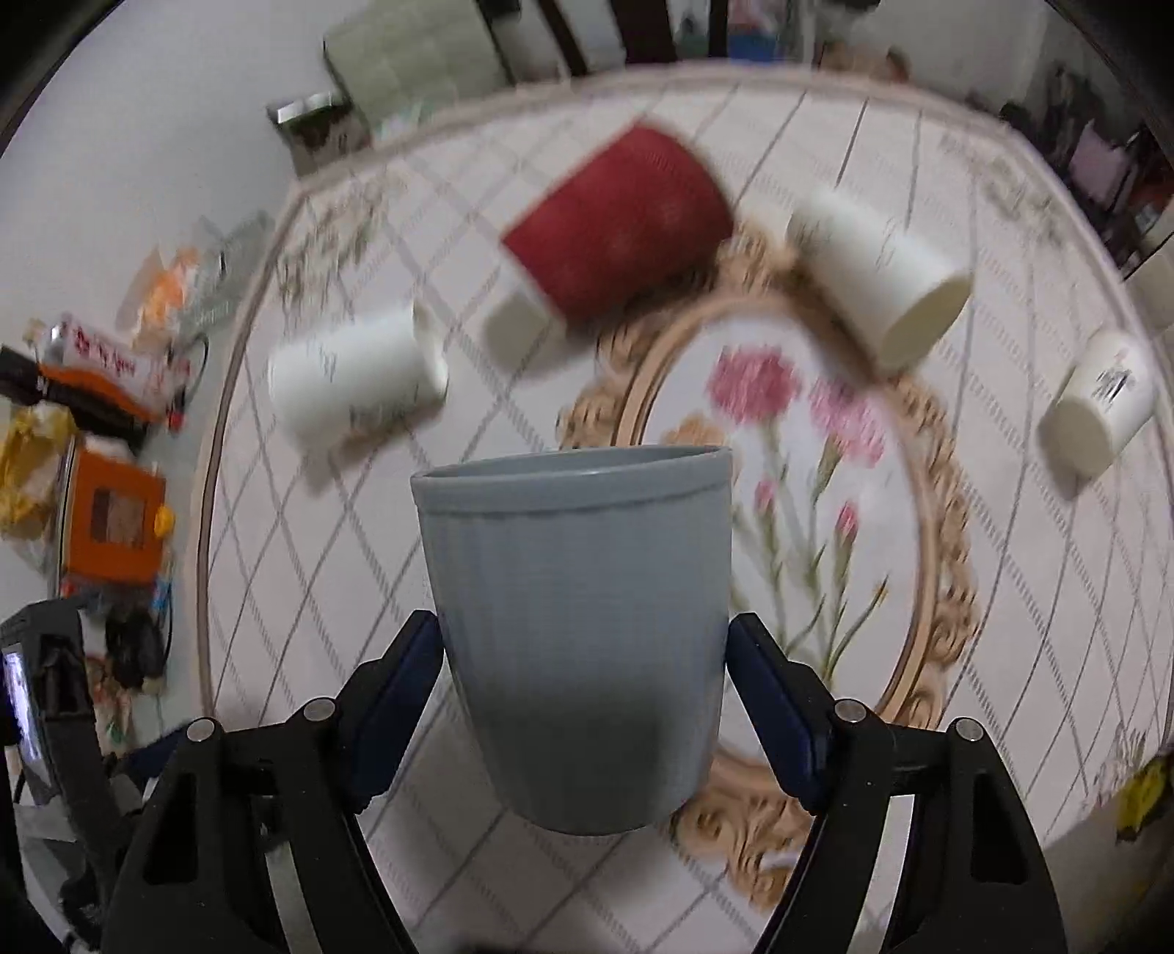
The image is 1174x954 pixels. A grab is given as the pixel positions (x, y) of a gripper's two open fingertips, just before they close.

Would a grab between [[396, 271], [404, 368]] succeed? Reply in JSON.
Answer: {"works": false, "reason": "finger_hits_object"}

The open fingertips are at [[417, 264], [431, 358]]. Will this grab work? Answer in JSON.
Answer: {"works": false, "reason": "finger_hits_object"}

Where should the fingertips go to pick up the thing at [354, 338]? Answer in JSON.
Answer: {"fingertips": [[362, 313], [365, 439]]}

